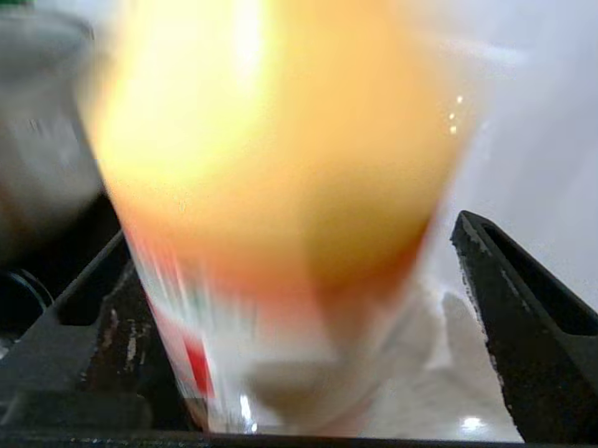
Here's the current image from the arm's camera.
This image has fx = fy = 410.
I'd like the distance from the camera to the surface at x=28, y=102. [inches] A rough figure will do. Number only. 9
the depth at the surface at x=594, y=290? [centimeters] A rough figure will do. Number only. 20
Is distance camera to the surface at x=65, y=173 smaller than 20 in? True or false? True
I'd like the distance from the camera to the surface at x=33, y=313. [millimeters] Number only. 275
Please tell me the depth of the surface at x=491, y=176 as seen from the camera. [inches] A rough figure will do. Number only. 8
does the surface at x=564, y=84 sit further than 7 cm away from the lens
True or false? True
